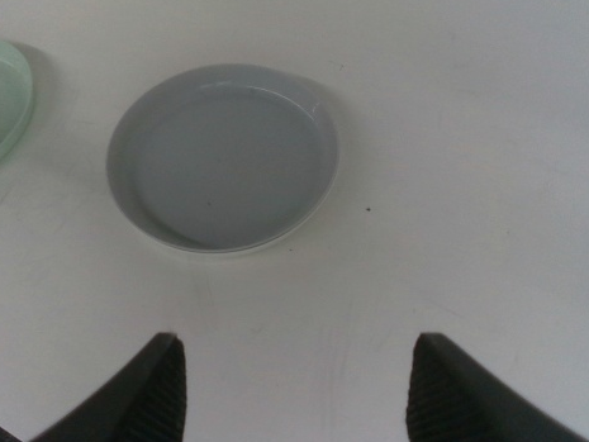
closer one? the surface at column 293, row 360 / the surface at column 421, row 19
In the depth comparison of the surface at column 293, row 360 and the surface at column 421, row 19, the closer one is the surface at column 293, row 360.
Of the two, the surface at column 495, row 271 and the surface at column 227, row 104, which one is farther back?
Depth comparison of the surface at column 495, row 271 and the surface at column 227, row 104: the farther is the surface at column 227, row 104.
Depth-wise, how much farther is the surface at column 209, row 146 than the surface at column 335, row 298?
The extra depth of the surface at column 209, row 146 over the surface at column 335, row 298 is 7.0 cm.
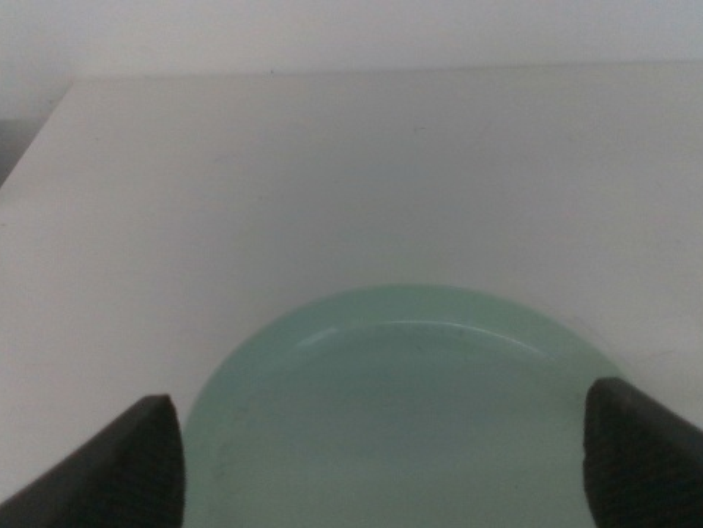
closer one? the surface at column 240, row 137 / the surface at column 182, row 351
In the depth comparison of the surface at column 240, row 137 and the surface at column 182, row 351, the closer one is the surface at column 182, row 351.
Of the two, the surface at column 527, row 481 and the surface at column 684, row 33, which one is farther back?
Depth comparison of the surface at column 527, row 481 and the surface at column 684, row 33: the farther is the surface at column 684, row 33.
Depth-wise, how much farther is the surface at column 129, row 63 than the surface at column 157, row 165?
The extra depth of the surface at column 129, row 63 over the surface at column 157, row 165 is 12.5 cm.
